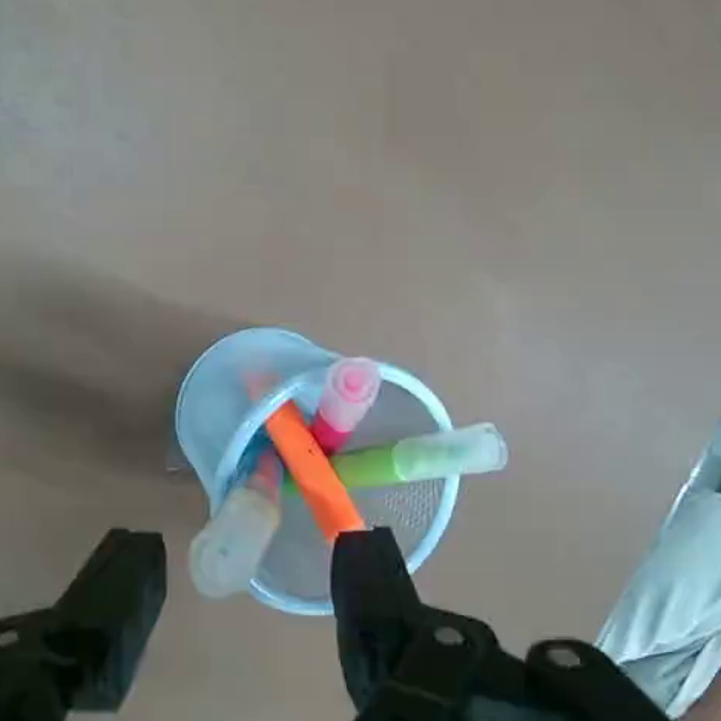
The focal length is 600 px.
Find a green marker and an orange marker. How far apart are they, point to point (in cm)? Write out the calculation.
Green marker: at (416, 457), depth ≈ 19.2 cm
Orange marker: at (318, 476), depth ≈ 21.5 cm
Gap across the image ≈ 3.2 cm
Depth gap = 21.5 − 19.2 = 2.3 cm
Distance = √(gap across the image² + depth gap²) = √(3.2² + 2.3²) = 3.9 cm
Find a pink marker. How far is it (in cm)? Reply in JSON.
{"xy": [348, 396], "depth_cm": 16.7}
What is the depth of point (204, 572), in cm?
12.8
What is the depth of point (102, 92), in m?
0.229
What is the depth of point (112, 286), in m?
0.247
